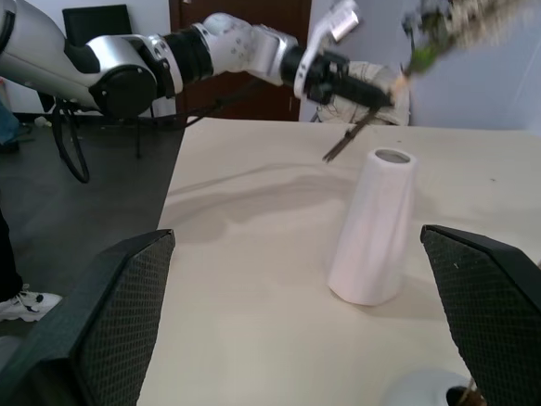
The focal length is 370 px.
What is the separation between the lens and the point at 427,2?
32.0 centimetres

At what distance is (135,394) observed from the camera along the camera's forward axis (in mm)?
73

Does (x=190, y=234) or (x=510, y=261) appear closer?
(x=510, y=261)

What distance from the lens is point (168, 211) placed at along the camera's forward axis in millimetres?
464

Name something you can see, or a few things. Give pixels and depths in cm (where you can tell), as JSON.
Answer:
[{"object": "dark chair", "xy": [96, 25]}, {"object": "tall vase", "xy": [375, 223], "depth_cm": 31.7}]

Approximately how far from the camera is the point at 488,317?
7.3 centimetres

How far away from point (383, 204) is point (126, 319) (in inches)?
10.64

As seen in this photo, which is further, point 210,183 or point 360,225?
point 210,183

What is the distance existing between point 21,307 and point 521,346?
4.626 feet

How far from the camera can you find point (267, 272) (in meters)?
0.39

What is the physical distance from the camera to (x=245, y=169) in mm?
580

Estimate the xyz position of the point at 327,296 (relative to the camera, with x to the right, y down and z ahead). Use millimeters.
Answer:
(57, 94, 366)

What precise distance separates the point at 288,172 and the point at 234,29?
23.7 centimetres

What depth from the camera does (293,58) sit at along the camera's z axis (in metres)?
0.42

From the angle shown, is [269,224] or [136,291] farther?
[269,224]

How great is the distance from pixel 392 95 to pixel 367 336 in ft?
0.85

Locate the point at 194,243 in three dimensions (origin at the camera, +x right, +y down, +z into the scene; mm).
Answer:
(-87, 46, 417)

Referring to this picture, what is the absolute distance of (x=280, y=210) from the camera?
1.599 ft
